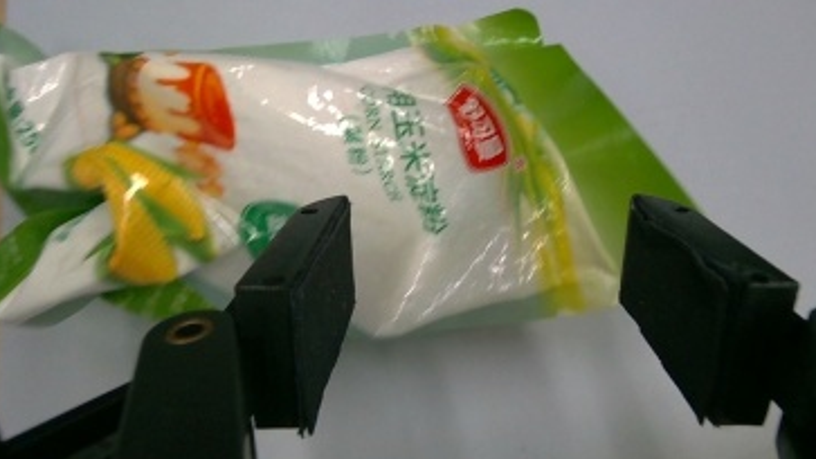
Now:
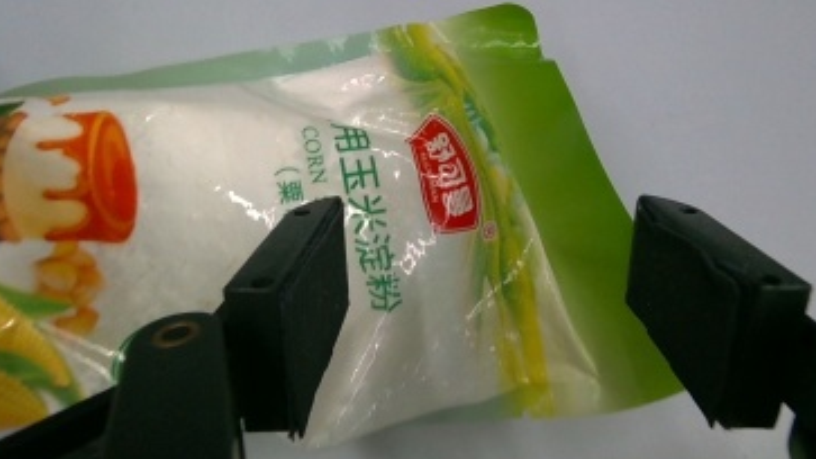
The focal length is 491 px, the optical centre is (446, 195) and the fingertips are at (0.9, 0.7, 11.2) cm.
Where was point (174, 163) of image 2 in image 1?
[260, 105]
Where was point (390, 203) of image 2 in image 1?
[433, 149]
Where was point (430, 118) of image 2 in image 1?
[461, 87]
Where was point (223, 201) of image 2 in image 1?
[300, 136]
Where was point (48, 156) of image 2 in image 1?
[166, 89]
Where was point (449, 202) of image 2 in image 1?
[482, 149]
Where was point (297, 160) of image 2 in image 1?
[358, 111]
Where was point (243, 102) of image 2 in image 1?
[310, 70]
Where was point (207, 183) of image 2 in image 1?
[288, 123]
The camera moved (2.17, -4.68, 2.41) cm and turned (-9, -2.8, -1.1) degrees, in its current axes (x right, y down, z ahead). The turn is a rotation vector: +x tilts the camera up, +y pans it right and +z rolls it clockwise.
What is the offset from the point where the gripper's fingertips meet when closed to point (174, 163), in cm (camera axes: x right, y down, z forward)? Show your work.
Match in image 1: (260, 105)
Lens distortion: small
Corrected for the turn = (260, 105) rotated by (9, 2.8, 1.1) degrees = (282, 21)
Parallax in y = 21 - 163 = -142 px
Pixels from centre = 21 - 195 = -174 px
Depth = (focal length · move down - pixels from centre · move ahead) / parallax = (491 · (-4.68) - (-174) · 2.41) / (-142) = (-2297.88 - (-419.34)) / (-142) = -1878.54 / (-142) = 13.2 cm
Right of the camera = (x - centre x) · depth / focal length = (174 - 446) · 13.2 / 491 = -7.3 cm
Down from the camera = (y - centre y) · depth / focal length = (163 - 195) · 13.2 / 491 = -0.9 cm
Offset = (right, down, depth) - fingertips = (-7.3, -0.9, 13.2) - (0.9, 0.7, 11.2) = (-8.2, -1.6, 2.0) cm
Between the fingers? no
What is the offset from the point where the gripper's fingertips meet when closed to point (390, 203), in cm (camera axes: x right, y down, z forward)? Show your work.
Match in image 1: (433, 149)
Lens distortion: small
Corrected for the turn = (433, 149) rotated by (9, 2.8, 1.1) degrees = (459, 69)
Parallax in y = 69 - 203 = -134 px
Pixels from centre = 69 - 195 = -126 px
Depth = (focal length · move down - pixels from centre · move ahead) / parallax = (491 · (-4.68) - (-126) · 2.41) / (-134) = (-2297.88 - (-303.66)) / (-134) = -1994.22 / (-134) = 14.9 cm
Right of the camera = (x - centre x) · depth / focal length = (390 - 446) · 14.9 / 491 = -1.7 cm
Down from the camera = (y - centre y) · depth / focal length = (203 - 195) · 14.9 / 491 = 0.2 cm
Offset = (right, down, depth) - fingertips = (-1.7, 0.2, 14.9) - (0.9, 0.7, 11.2) = (-2.6, -0.5, 3.7) cm
Between the fingers? no
